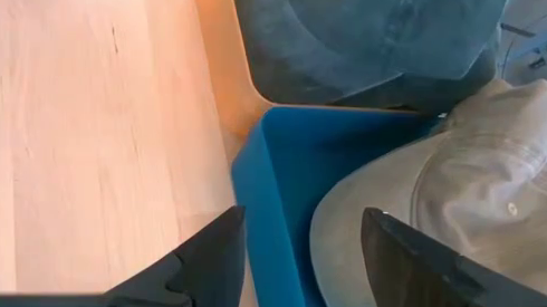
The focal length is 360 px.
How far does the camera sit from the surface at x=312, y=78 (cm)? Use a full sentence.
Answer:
The surface at x=312, y=78 lies at roughly 33.1 cm from the camera.
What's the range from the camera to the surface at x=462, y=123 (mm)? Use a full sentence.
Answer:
The surface at x=462, y=123 appears at a camera distance of 269 mm.
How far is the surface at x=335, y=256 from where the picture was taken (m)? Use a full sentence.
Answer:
The surface at x=335, y=256 appears at a camera distance of 0.272 m.
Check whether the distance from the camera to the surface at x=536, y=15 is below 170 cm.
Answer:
no
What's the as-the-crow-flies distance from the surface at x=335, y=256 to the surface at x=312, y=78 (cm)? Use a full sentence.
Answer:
The direct distance between the surface at x=335, y=256 and the surface at x=312, y=78 works out to 15.7 cm.
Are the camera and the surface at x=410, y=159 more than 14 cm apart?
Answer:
yes
